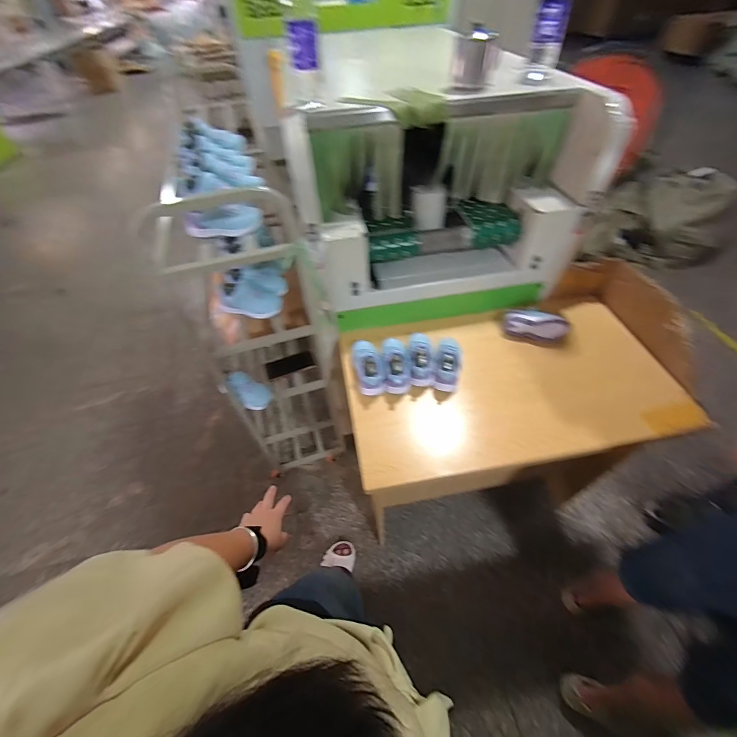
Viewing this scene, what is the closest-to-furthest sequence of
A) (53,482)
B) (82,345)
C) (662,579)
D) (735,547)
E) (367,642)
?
(367,642)
(735,547)
(662,579)
(53,482)
(82,345)

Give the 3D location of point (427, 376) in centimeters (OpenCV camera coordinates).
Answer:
(15.1, 2.0, 86.1)

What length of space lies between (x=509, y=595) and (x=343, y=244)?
52.28 inches

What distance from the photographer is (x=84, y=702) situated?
0.129 meters

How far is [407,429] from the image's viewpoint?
80.9 cm

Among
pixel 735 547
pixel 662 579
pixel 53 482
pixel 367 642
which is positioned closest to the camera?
pixel 367 642

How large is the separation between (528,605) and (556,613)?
0.291 feet

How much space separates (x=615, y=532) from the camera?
4.643ft

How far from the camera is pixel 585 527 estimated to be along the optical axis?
4.551ft

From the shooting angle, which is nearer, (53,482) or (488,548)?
(488,548)

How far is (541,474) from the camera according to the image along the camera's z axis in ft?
4.753

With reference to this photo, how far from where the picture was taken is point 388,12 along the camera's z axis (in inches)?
64.19

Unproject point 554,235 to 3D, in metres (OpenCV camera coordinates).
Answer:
(0.476, -0.342, 0.866)

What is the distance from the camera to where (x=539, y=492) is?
4.453ft

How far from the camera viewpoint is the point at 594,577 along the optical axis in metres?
1.172

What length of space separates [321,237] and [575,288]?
2.617 ft

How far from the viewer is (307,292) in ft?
2.736

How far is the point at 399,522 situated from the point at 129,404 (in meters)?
1.605

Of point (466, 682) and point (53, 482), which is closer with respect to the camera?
point (466, 682)

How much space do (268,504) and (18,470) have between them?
6.174 feet

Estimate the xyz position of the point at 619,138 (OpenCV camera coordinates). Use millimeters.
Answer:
(532, -487, 715)

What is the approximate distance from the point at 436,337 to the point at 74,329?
228.7cm
